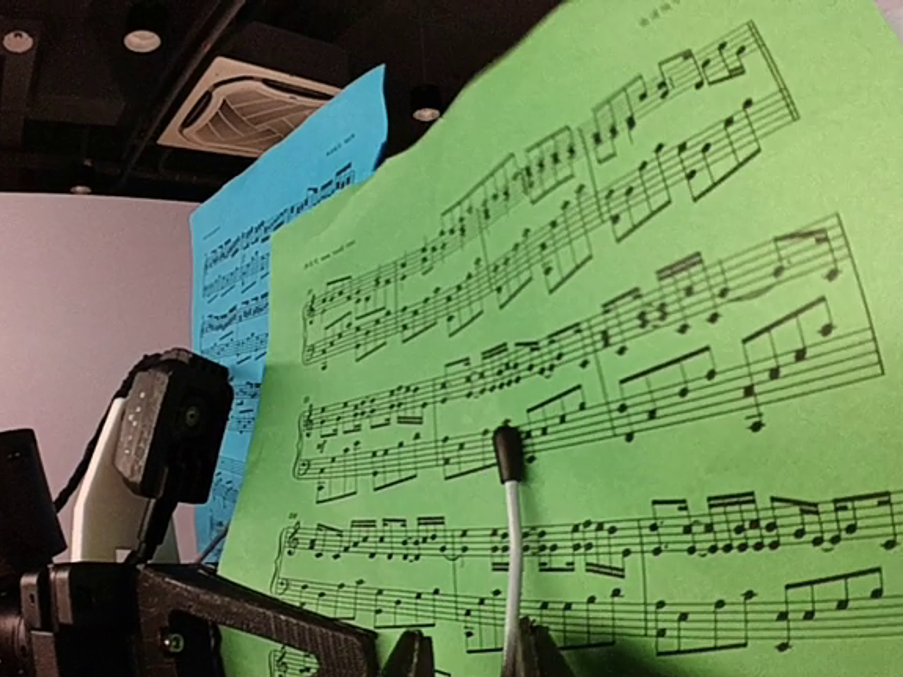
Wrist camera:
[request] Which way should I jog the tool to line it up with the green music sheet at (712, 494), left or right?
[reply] right
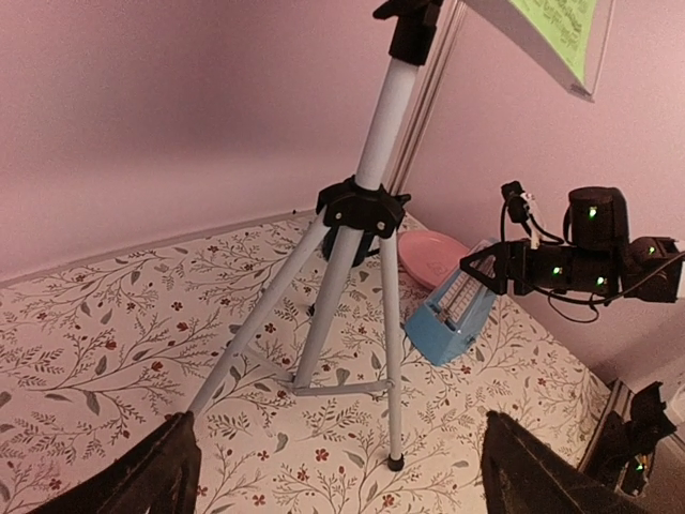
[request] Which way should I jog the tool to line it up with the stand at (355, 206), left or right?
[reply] right
